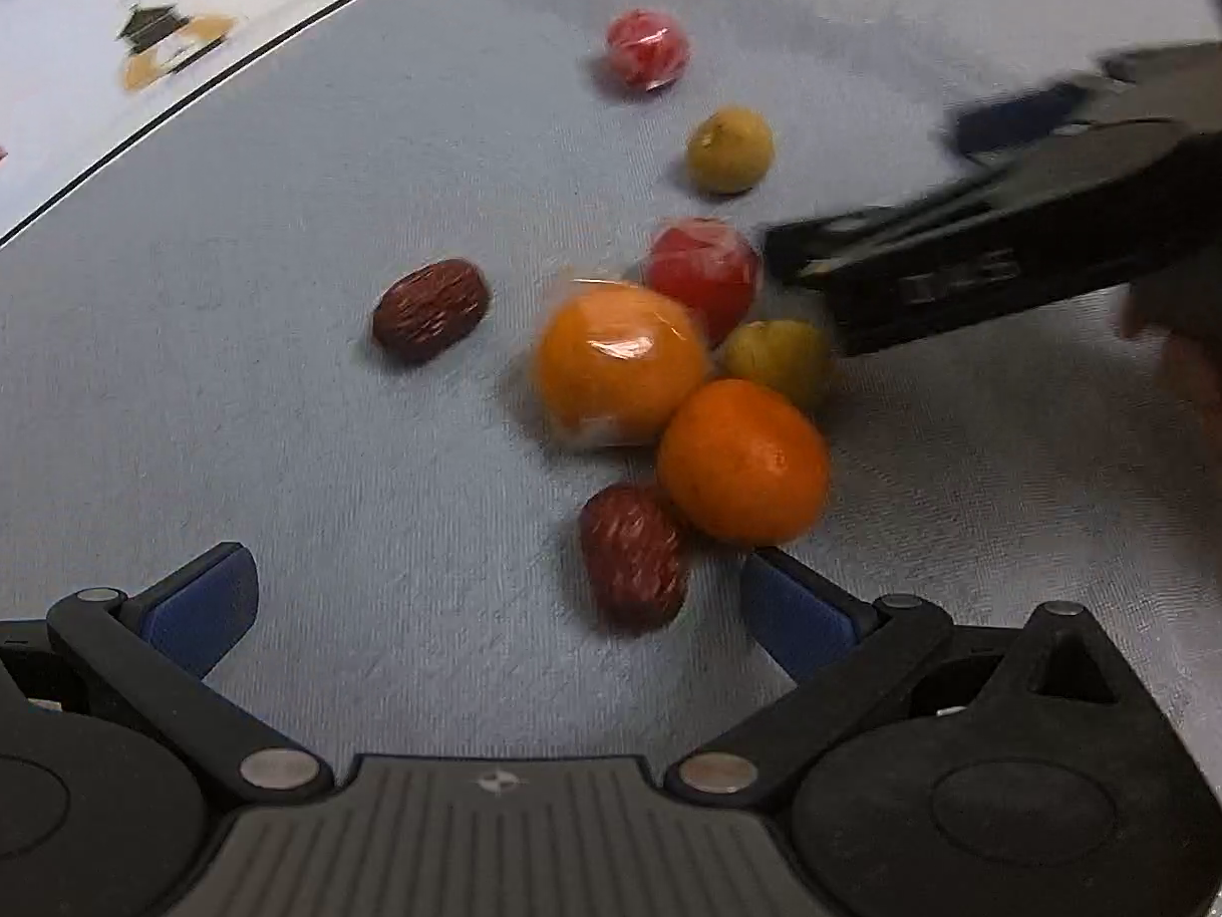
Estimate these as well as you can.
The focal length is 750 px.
**Question:** Should the photographer's focus distance for the wrapped red fruit at 647,48 be set nearer or farther compared with that for the yellow-green fruit at 778,360?
**Answer:** Farther

**Question:** Working up from the photo's lower edge, would the dark red date be met later than the wrapped red fruit at 647,48?
**Answer:** No

**Question:** To drag a selection box from the center of the yellow fruit at 729,148 to the center of the dark red date in top-origin pixel coordinates, would the y displacement be positive or negative?
**Answer:** Positive

**Question:** Cropping away the half of the image without the part of the grey cloth at 324,464, which half would be kept, left or right?
**Answer:** Left

**Question:** Does the right side of the frame lie nearer to the grey cloth at 324,464 than the left side does?
**Answer:** No

